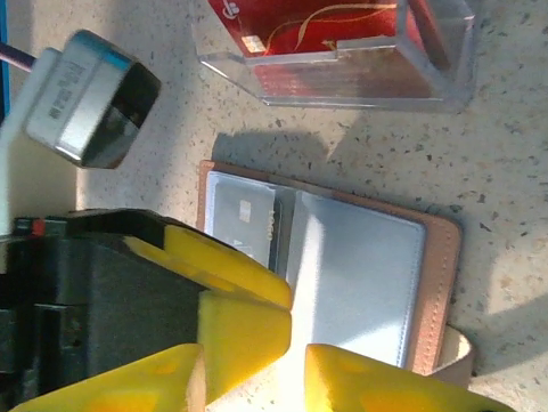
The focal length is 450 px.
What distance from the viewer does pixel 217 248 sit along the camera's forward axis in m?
0.193

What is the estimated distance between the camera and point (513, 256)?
15.4 cm

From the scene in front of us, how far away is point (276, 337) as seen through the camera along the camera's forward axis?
0.145m

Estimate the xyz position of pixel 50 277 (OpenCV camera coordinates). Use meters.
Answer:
(-0.073, 0.023, 0.141)

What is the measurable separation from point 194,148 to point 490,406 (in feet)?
0.785

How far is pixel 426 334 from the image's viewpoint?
17.1 centimetres

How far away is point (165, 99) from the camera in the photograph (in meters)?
0.301

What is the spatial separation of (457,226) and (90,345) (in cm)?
13.0

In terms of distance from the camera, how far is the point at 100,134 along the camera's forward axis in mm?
146

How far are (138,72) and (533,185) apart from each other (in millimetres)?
136

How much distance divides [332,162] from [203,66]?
0.113 metres

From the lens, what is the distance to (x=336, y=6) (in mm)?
149

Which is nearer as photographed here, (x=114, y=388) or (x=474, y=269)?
(x=114, y=388)

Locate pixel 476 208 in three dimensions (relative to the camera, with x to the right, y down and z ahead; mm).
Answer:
(71, 1, 161)

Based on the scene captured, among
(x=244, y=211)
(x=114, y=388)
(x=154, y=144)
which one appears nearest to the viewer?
(x=114, y=388)

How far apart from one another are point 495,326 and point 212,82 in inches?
7.52

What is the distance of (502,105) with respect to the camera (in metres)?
0.152

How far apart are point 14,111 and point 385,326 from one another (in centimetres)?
15.9

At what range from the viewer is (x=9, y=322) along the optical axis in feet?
0.404

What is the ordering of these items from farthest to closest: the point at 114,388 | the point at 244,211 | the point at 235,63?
the point at 244,211
the point at 235,63
the point at 114,388

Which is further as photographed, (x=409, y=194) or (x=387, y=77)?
(x=409, y=194)

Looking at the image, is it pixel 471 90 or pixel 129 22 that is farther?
pixel 129 22

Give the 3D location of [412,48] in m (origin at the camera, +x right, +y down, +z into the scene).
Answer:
(0.041, -0.047, 0.133)
